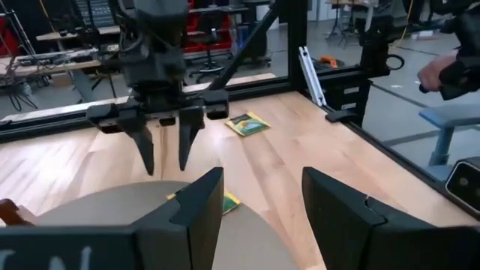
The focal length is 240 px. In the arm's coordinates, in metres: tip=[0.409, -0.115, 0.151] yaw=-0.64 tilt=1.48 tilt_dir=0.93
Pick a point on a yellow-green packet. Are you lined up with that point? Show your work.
Yellow-green packet: at (247, 124)
Going straight down, the gripper lands: below the picture
Gap right in the picture ≈ -0.008 m
Gap up in the picture ≈ 0.356 m
Picture right, in the arm's axes = (cos(yaw), sin(yaw)) = (cos(-0.64), sin(-0.64)) = (0.802, -0.597)
Picture up, in the arm's axes = (-sin(yaw), cos(yaw)) = (0.597, 0.802)
Move = gap right · picture right + gap up · picture up = -0.008 · (0.802, -0.597) + 0.356 · (0.597, 0.802) = (0.206, 0.290) m
Goal = tip + move = (0.409, -0.115) + (0.206, 0.290) = (0.615, 0.175) m
Length of the move = √(0.206² + 0.290²) = 0.356 m
Lined up (within 0.02 m)? 0.356 ≥ 0.02, so no
